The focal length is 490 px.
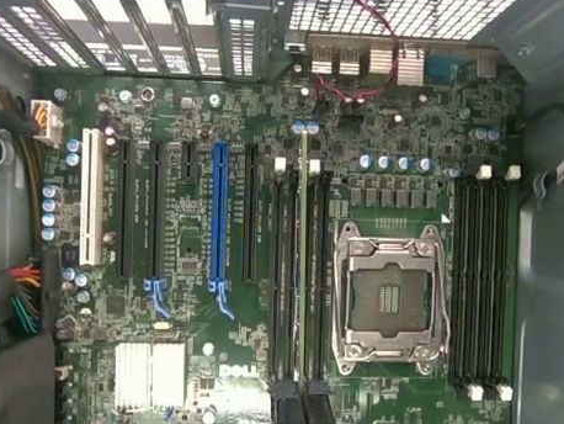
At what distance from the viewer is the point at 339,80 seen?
0.33 meters

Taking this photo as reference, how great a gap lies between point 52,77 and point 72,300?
5.78 inches

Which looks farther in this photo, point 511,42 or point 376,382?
point 376,382

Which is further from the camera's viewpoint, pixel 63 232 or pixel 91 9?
pixel 63 232

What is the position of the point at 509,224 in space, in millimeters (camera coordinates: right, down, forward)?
(158, 9, 337)

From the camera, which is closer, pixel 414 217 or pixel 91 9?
pixel 91 9

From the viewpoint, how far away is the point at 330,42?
30.9 centimetres

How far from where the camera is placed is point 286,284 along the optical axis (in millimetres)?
324

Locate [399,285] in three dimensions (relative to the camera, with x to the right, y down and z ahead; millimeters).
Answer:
(80, 50, 328)

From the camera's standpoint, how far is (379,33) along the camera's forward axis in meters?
0.30

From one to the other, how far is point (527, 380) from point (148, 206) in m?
0.28

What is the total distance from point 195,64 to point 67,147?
9.8 cm

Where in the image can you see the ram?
[304,263]

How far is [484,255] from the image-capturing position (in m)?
0.33

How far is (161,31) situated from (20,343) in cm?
18.1

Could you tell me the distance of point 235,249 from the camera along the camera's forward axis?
0.32 metres

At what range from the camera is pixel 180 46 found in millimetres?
275

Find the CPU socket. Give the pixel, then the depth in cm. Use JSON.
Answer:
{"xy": [390, 300], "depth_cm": 32.7}

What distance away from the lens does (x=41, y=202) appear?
1.034 feet
